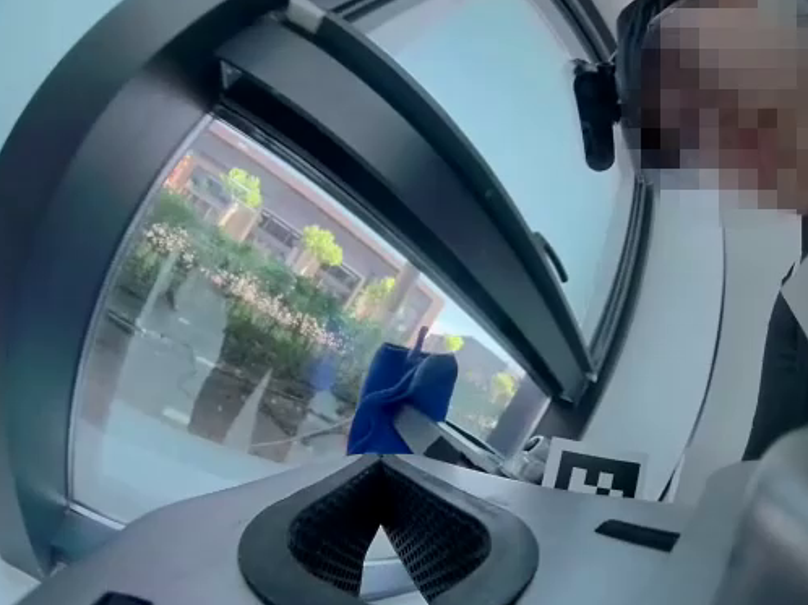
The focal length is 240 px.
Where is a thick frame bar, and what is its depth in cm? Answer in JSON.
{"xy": [386, 167], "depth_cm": 19.2}
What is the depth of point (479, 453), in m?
0.156
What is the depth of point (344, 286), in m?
0.320
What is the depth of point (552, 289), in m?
0.319
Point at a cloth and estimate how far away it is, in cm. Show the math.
Pixel: (403, 396)
Endpoints: (360, 391), (446, 417)
Apparent size = √((446 - 360)² + (417 - 391)²) = 90 px
Real size ≈ 8.0 cm
Depth = focal length × real size / apparent size = 240 × 8.0 / 90 = 21.3 cm
